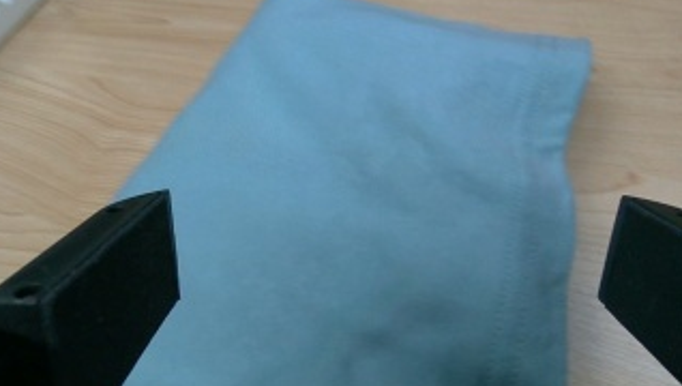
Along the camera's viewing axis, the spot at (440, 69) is 7.2 inches out.
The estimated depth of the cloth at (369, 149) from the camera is 6.9 inches.
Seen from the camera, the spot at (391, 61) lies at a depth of 7.5 inches.
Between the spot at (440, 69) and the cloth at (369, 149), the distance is 1.7 inches.
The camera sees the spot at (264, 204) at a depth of 7.1 inches.
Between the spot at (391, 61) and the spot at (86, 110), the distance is 7.8 inches.
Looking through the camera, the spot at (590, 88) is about 8.5 inches away.
